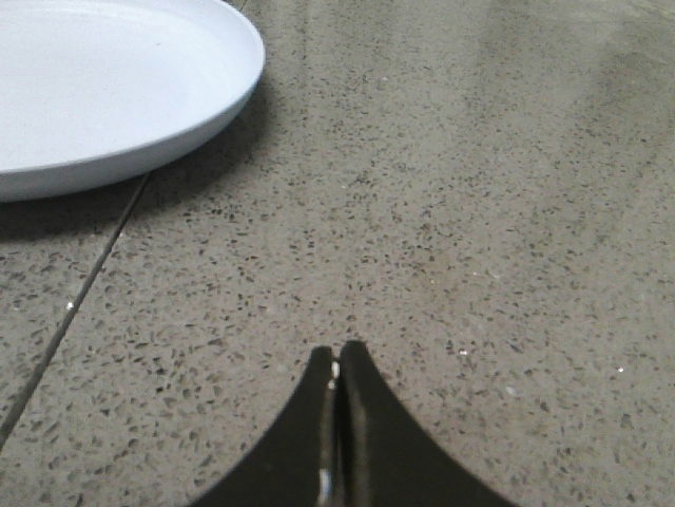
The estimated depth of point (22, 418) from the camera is 13.3 cm.
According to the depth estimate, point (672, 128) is 31.2 cm from the camera.
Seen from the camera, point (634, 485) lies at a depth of 14.2 cm.
